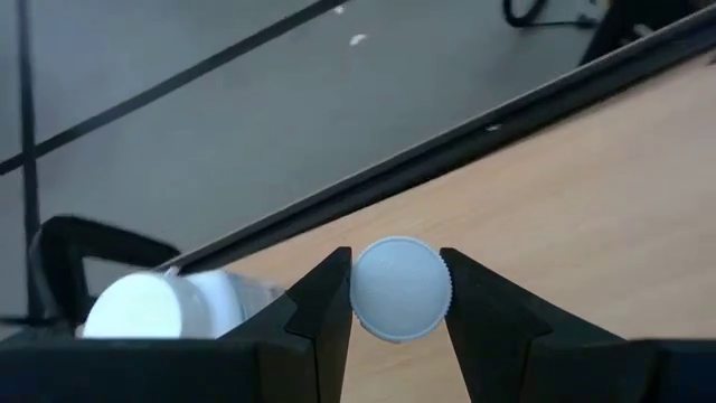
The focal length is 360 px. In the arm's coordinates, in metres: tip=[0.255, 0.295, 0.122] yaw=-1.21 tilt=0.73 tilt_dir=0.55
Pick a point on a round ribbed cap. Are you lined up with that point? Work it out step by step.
Round ribbed cap: at (399, 288)
Spot straight below the gripper: (394, 268)
Offset right in the picture ~ 0.002 m
Offset up in the picture ~ -0.008 m
Picture right, in the arm's axes = (cos(yaw), sin(yaw)) = (cos(-1.21), sin(-1.21)) = (0.353, -0.936)
Picture up, in the arm's axes = (-sin(yaw), cos(yaw)) = (0.936, 0.353)
Move = offset right * picture right + offset up * picture up = 0.002 * (0.353, -0.936) + (-0.008) * (0.936, 0.353) = (-0.007, -0.005) m
New position = tip + move = (0.255, 0.295) + (-0.007, -0.005) = (0.248, 0.290) m
Length of the move = sqrt((-0.007)**2 + (-0.005)**2) = 0.009 m
Lined up (within 0.02 m)? 0.009 < 0.02, so yes
